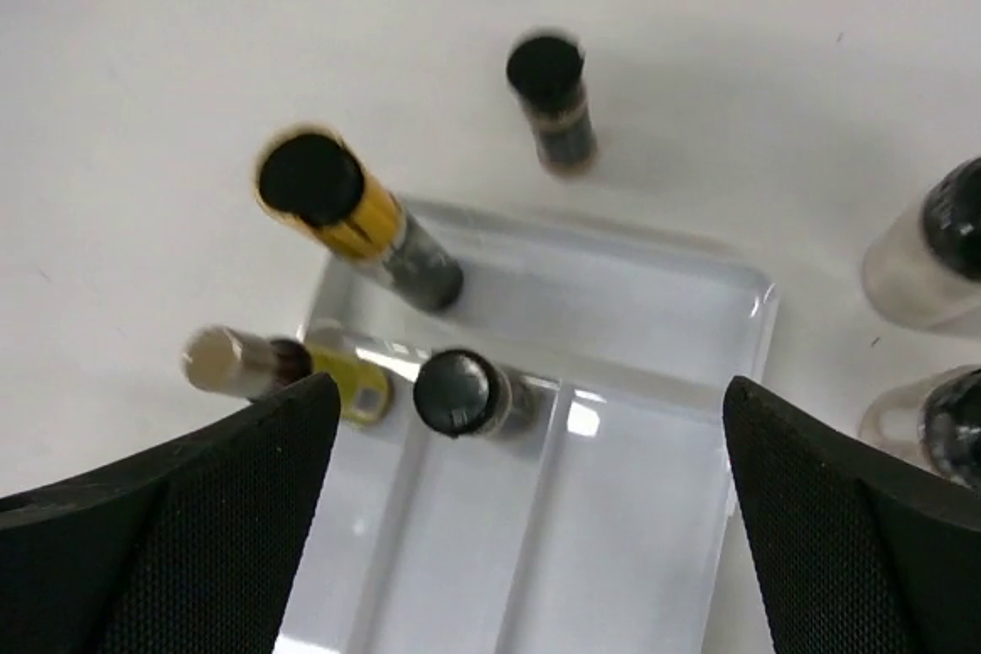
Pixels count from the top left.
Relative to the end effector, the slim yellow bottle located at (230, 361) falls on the left.
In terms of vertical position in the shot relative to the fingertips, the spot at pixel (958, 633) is further down.
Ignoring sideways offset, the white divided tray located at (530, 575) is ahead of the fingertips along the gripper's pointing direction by 0.045 m.
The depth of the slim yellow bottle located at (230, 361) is 0.273 m.
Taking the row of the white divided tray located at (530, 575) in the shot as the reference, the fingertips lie above it.
